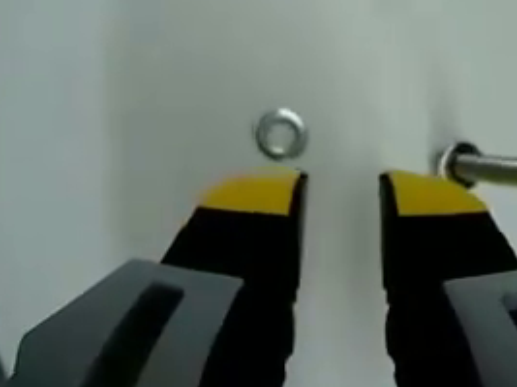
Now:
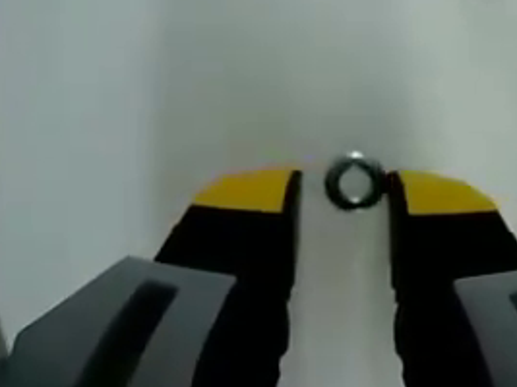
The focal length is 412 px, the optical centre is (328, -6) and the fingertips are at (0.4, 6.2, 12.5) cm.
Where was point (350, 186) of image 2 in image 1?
[274, 138]
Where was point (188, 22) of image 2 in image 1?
[143, 3]
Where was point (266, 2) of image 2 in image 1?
out of view
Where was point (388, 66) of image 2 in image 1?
[310, 41]
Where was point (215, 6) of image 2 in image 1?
out of view
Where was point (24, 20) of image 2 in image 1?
out of view
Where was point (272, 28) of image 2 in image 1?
[213, 6]
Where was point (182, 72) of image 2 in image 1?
[138, 44]
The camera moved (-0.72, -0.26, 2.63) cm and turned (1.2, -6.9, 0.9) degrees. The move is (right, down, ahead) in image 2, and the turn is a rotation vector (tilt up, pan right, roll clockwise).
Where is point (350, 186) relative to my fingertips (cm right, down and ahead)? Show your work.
Match in image 1: (274, 138)
Lens distortion: too large to triangulate
Depth by eye ≈ 12.0 cm
Right of the camera ≈ 0.7 cm
Down from the camera ≈ 6.1 cm
Offset = (right, down, depth) − fingertips = (0.7, 6.1, 12.0) − (0.4, 6.2, 12.5) = (0.3, -0.1, -0.5) cm
If I closed now, would that point be between the fingertips? yes
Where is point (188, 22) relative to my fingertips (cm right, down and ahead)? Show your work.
Match in image 1: (143, 3)
Lens distortion: too large to triangulate
Depth by eye ≈ 14.0 cm
Right of the camera ≈ -5.0 cm
Down from the camera ≈ 1.0 cm
Offset = (right, down, depth) − fingertips = (-5.0, 1.0, 14.0) − (0.4, 6.2, 12.5) = (-5.4, -5.2, 1.5) cm
If I closed now, would that point be between the fingertips? no
